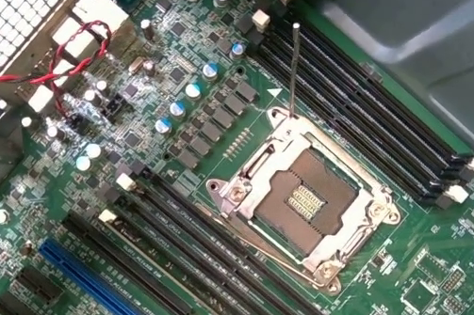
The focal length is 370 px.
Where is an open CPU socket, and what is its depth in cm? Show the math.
Position in the image: (302, 202)
Edge pixels: (250, 158), (358, 249)
Apparent size = √((358 - 250)² + (249 - 158)²) = 141 px
True size ≈ 8.4 cm
Depth = focal length · true size / apparent size = 370 · 8.4 / 141 = 22.0 cm
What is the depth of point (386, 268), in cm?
22.5
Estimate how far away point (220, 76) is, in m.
0.219
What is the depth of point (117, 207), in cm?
21.7
